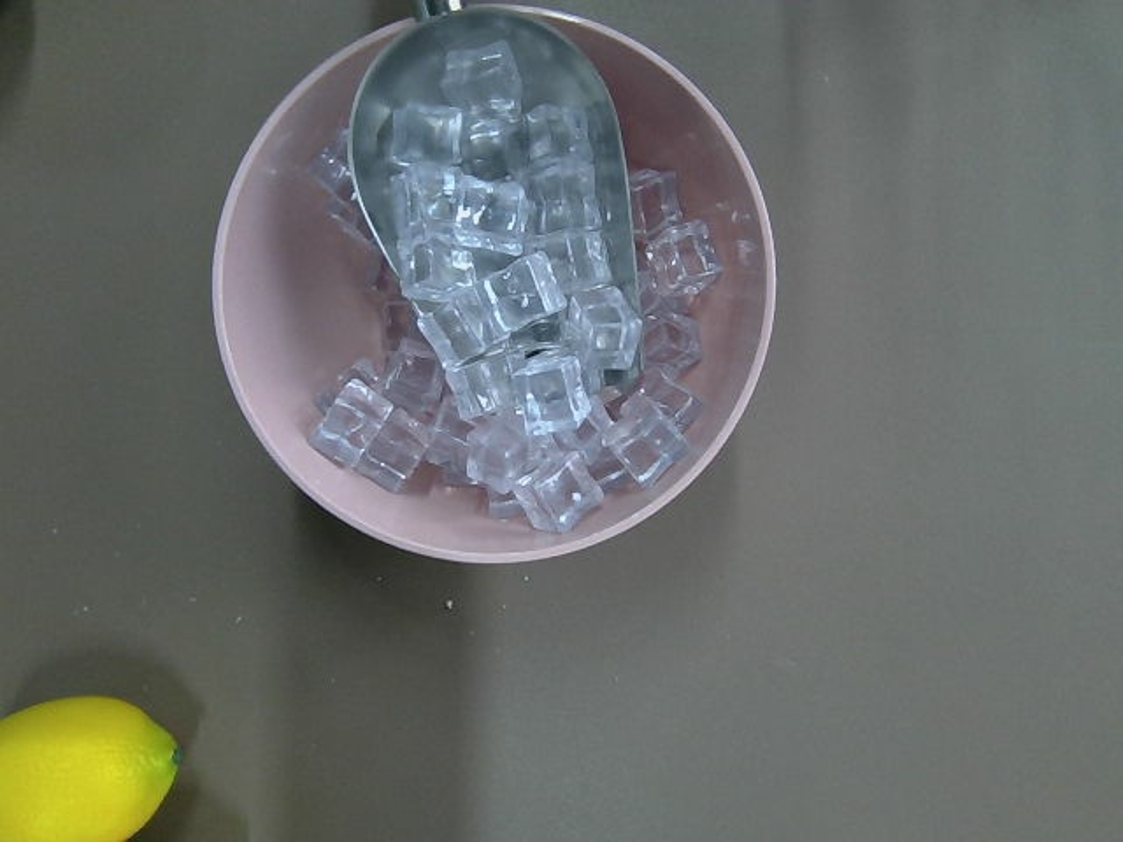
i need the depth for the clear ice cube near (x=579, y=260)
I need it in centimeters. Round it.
About 30 centimetres.
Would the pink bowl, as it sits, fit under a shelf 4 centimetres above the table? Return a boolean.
False
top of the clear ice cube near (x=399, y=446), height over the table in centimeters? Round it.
About 6 centimetres.
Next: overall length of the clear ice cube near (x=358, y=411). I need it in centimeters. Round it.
About 3 centimetres.
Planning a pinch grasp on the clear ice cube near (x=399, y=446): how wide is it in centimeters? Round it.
About 2 centimetres.
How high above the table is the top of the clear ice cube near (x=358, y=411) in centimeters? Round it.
About 7 centimetres.
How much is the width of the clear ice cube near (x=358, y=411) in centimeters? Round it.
About 2 centimetres.
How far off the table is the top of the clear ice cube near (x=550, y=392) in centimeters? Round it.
About 9 centimetres.
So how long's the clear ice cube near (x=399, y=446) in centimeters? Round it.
About 3 centimetres.
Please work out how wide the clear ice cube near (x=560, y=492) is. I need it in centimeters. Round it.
About 3 centimetres.
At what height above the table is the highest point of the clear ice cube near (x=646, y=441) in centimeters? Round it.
About 8 centimetres.
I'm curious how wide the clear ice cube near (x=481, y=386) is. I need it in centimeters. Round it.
About 2 centimetres.
